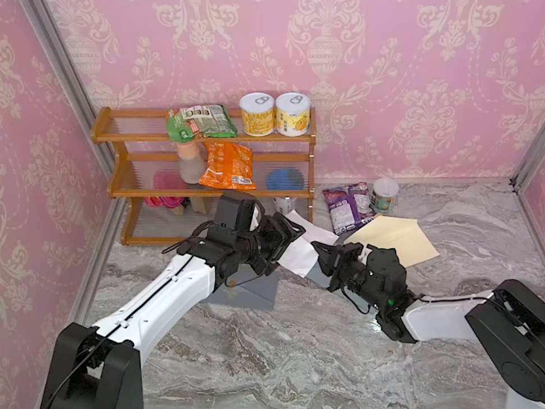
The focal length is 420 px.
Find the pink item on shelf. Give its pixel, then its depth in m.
(163, 179), 1.049 m
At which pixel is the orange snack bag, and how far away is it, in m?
(229, 166), 1.004 m
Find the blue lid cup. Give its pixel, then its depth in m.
(282, 179), 1.080 m
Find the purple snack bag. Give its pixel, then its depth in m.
(350, 206), 1.116 m
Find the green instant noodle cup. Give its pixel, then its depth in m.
(384, 190), 1.116 m
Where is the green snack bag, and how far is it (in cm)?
(188, 124), 88.5 cm
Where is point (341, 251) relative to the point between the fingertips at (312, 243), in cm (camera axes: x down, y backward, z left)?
1.1, 9.1, -5.2
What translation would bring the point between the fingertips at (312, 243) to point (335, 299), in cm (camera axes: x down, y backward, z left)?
13.8, -9.3, -5.8
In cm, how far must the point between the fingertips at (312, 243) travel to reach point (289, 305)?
17.9
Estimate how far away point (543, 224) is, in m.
1.167
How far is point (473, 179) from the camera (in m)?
1.262
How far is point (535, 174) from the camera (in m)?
1.199
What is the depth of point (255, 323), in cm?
94.8
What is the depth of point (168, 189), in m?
1.058
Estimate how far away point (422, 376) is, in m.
0.874
